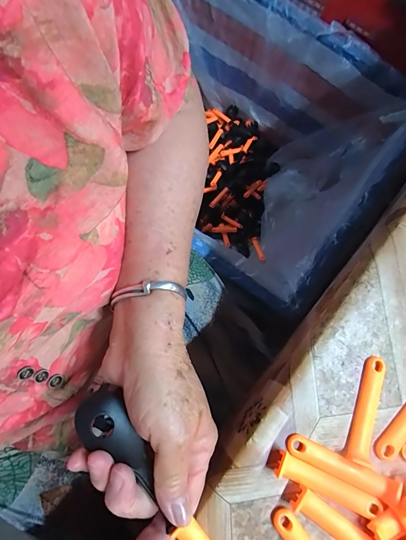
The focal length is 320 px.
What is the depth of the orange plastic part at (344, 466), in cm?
22.2
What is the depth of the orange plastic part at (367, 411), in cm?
23.4
